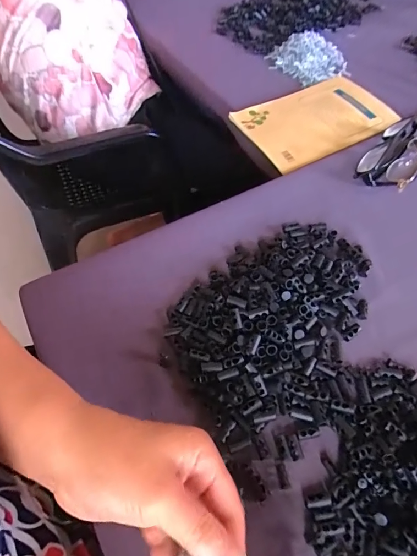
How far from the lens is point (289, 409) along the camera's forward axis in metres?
0.310

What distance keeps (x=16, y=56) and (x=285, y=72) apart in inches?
16.93

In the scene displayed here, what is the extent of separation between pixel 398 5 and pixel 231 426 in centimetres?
94.7

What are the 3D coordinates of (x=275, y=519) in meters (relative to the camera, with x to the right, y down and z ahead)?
(0.048, 0.173, 0.271)

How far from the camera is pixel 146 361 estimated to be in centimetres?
34.0

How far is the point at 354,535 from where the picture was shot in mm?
261

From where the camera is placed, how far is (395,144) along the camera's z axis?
471 mm

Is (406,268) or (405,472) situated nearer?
(405,472)

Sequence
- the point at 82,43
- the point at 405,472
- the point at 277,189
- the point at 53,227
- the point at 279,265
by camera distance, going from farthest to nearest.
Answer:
the point at 53,227 > the point at 82,43 > the point at 277,189 > the point at 279,265 > the point at 405,472

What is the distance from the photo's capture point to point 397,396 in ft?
1.027

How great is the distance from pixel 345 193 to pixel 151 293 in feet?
0.849

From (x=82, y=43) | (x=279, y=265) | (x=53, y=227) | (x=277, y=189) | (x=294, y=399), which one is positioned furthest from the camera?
(x=53, y=227)

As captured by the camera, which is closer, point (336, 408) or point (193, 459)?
point (193, 459)

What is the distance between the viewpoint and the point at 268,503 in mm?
277

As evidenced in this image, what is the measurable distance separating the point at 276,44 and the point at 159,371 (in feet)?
2.079

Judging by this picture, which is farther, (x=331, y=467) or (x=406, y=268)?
(x=406, y=268)

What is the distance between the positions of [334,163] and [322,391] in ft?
0.985

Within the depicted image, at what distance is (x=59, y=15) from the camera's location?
22.45 inches

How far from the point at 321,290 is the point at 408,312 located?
0.301ft

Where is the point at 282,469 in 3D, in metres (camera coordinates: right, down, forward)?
(0.056, 0.146, 0.288)

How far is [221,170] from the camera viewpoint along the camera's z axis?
748 millimetres

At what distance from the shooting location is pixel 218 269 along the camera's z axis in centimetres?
38.9

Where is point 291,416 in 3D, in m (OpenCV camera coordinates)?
(0.067, 0.112, 0.307)
